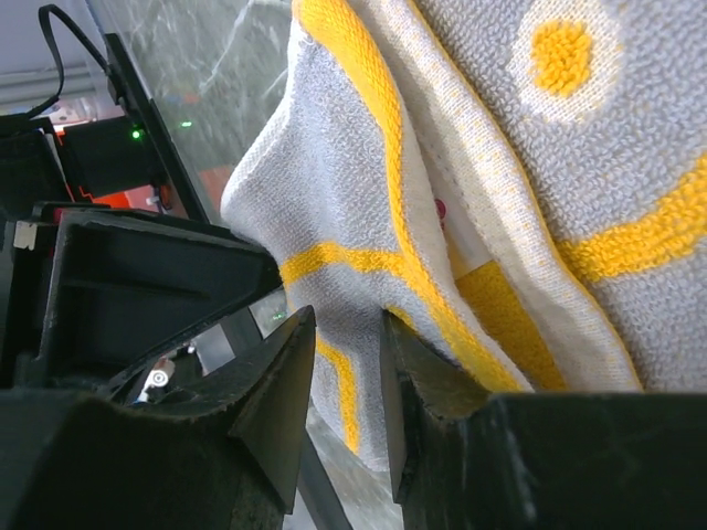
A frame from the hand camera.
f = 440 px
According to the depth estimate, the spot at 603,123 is 7 centimetres from the camera.
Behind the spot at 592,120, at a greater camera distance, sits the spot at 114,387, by 9 centimetres.
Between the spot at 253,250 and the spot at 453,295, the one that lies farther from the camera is the spot at 253,250.
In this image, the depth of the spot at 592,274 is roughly 8 centimetres.
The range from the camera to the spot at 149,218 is 20 centimetres.
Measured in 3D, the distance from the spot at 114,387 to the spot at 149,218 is 8 centimetres.
